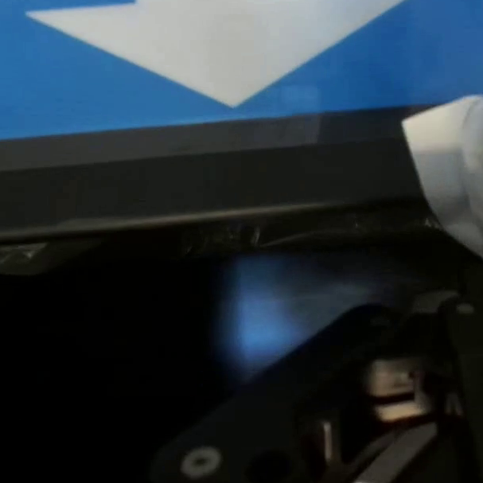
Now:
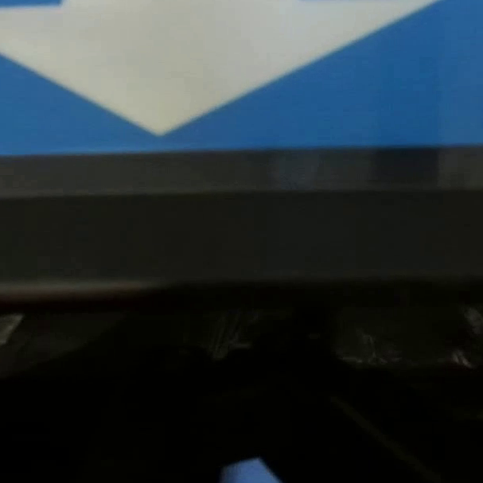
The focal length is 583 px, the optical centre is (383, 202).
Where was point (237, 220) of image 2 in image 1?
[300, 165]
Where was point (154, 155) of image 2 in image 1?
[233, 122]
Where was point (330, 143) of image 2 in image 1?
[358, 106]
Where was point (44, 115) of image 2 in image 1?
[144, 96]
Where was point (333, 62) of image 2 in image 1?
[352, 42]
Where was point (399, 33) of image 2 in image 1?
[399, 16]
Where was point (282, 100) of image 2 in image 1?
[319, 74]
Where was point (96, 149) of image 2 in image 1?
[190, 119]
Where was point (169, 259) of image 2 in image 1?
[258, 195]
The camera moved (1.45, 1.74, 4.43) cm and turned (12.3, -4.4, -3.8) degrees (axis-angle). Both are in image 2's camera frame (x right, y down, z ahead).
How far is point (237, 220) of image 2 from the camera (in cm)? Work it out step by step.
In image 1: (300, 165)
Lens distortion: small
Corrected for the turn = (300, 165) rotated by (-12.3, 4.4, 3.8) degrees = (343, 287)
Shift in x = 343 - 237 = 106 px
Pixels from centre = 343 - 383 = -40 px
Depth = (focal length * move right - pixels from centre * move ahead) / shift = (583 * 1.45 - (-40) * 4.43) / 106 = (845.35 - (-177.2)) / 106 = 1022.55 / 106 = 9.6 cm
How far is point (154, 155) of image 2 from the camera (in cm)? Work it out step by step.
In image 1: (233, 122)
Lens distortion: small
Corrected for the turn = (233, 122) rotated by (-12.3, 4.4, 3.8) degrees = (282, 240)
Shift in x = 282 - 154 = 128 px
Pixels from centre = 282 - 383 = -101 px
Depth = (focal length * move right - pixels from centre * move ahead) / shift = (583 * 1.45 - (-101) * 4.43) / 128 = (845.35 - (-447.43)) / 128 = 1292.78 / 128 = 10.1 cm
